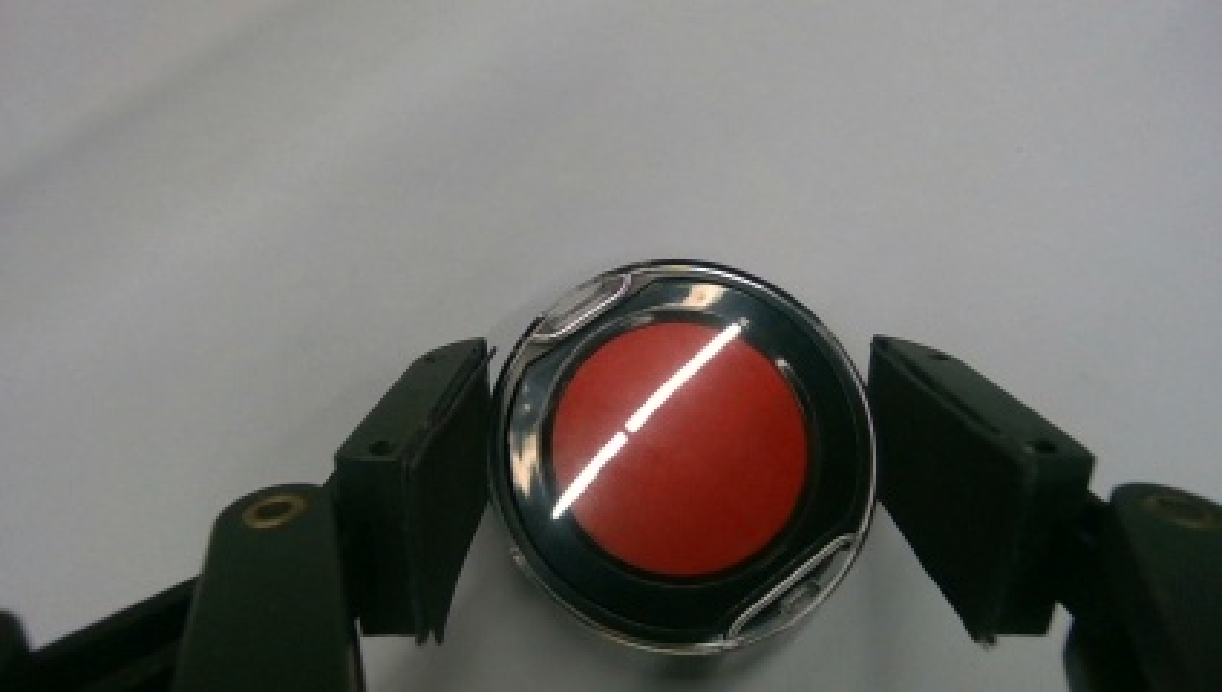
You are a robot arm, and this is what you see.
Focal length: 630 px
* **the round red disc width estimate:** 1.3 in.
